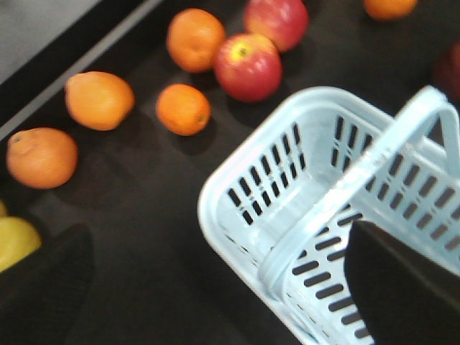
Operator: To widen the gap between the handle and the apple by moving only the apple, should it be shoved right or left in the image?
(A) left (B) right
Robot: A
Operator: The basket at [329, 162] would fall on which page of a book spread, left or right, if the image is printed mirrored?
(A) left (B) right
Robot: A
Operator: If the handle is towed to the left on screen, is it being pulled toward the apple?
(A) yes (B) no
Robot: A
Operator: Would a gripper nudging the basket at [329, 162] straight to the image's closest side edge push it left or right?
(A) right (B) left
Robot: A
